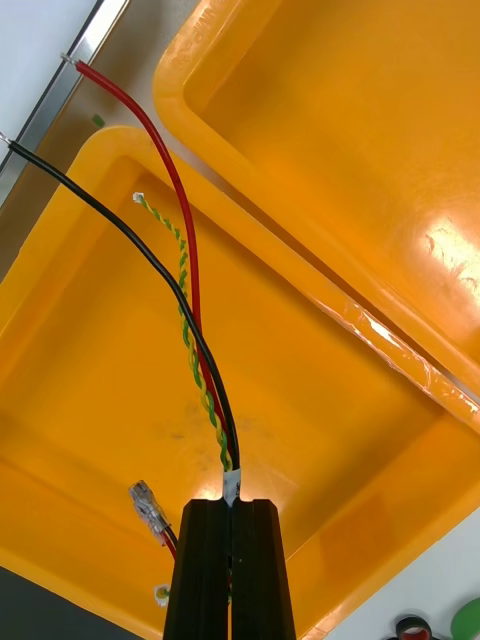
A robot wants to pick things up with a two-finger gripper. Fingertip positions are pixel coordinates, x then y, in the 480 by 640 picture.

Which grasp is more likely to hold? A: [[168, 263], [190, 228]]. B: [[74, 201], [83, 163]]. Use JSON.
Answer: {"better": "B", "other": "off_balance"}

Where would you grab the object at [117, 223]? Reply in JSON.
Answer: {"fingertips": [[83, 213], [106, 167]]}

